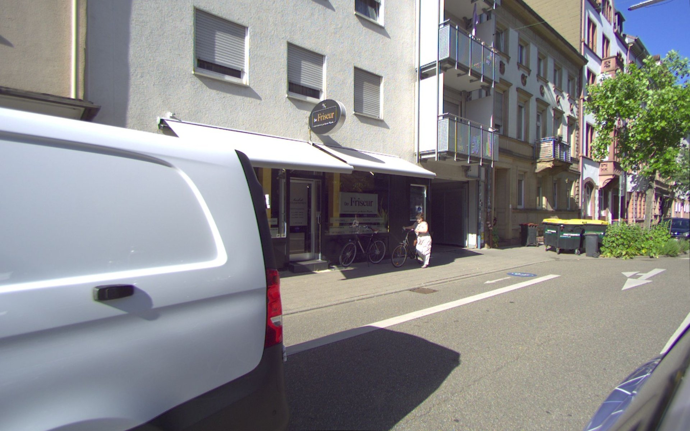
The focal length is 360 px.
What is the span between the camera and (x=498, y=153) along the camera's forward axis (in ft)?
42.8

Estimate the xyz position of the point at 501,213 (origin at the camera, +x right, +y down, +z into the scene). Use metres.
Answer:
(7.62, 0.10, 16.88)

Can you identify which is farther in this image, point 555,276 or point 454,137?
point 454,137

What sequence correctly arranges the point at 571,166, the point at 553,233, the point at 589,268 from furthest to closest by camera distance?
the point at 571,166
the point at 553,233
the point at 589,268

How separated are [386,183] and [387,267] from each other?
292cm

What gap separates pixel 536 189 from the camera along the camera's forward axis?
18327 mm

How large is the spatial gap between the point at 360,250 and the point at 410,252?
58.0 inches

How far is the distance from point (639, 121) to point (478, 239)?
300 inches

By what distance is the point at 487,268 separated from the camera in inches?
403

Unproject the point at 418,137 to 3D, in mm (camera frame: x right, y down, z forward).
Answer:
(2578, -2357, 11822)

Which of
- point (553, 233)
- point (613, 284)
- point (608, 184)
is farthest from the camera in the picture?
point (608, 184)

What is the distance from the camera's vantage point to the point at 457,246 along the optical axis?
1500 cm

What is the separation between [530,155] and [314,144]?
13376 mm

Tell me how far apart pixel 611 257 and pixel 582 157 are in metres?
12.0

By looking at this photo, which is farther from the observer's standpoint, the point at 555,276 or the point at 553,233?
the point at 553,233

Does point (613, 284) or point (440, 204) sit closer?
point (613, 284)

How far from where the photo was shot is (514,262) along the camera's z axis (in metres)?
11.5

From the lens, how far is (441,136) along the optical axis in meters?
11.3

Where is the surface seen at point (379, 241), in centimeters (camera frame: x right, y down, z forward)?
(114, 84, 1038)

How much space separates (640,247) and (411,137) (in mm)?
9958

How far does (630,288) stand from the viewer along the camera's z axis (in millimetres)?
7395

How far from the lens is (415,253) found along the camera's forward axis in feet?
34.0

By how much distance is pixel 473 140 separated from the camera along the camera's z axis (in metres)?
11.9
